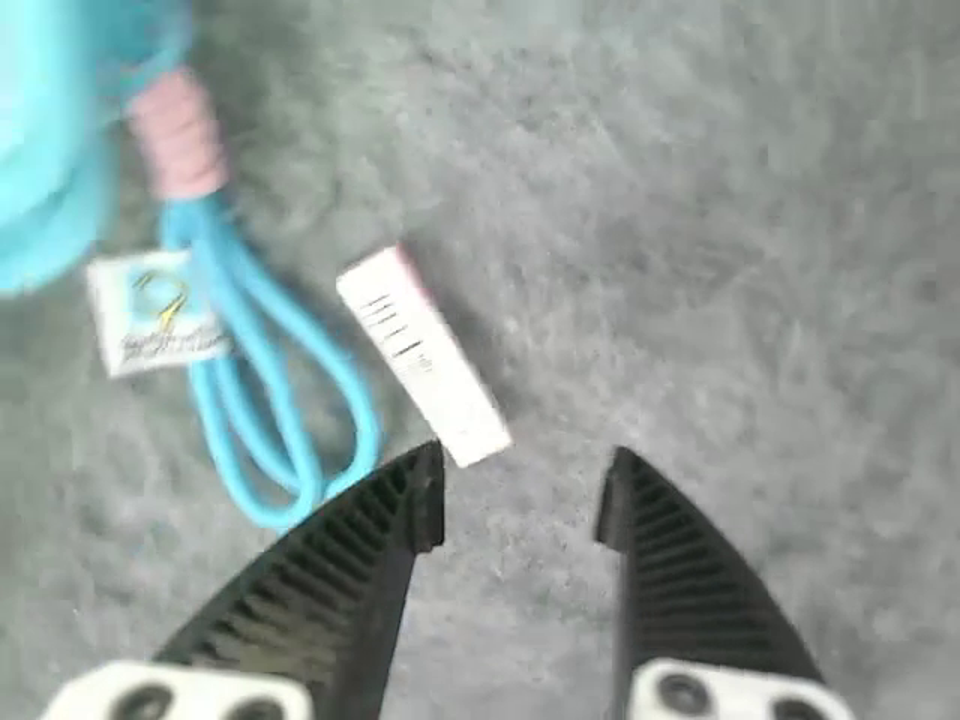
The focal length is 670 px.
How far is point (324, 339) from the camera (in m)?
0.18
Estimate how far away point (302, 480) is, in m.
0.19
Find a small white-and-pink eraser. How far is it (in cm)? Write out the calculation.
Pixel: (422, 362)
Endpoints: (364, 258), (484, 458)
Size in the image = √((484 - 364)² + (458 - 258)²) = 233 px
True size ≈ 6.4 cm
Distance from the camera = focal length × true size / size in the image = 670 × 6.4 / 233 = 18.4 cm
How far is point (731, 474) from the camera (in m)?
0.20
